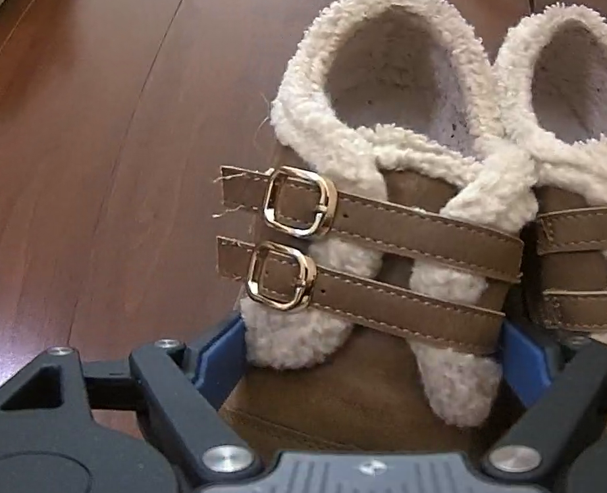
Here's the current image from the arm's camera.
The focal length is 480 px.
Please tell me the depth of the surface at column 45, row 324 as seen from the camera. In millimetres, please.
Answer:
Maybe 219 millimetres.
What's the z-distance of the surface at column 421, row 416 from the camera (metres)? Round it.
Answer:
Depth: 0.12 metres.
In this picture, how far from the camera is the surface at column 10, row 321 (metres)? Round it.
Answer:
About 0.22 metres.
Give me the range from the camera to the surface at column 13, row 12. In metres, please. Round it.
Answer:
I'd estimate 0.32 metres.
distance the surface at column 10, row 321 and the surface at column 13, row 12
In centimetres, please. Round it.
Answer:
Estimated: 27 centimetres.
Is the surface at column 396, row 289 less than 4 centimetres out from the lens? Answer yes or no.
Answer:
no
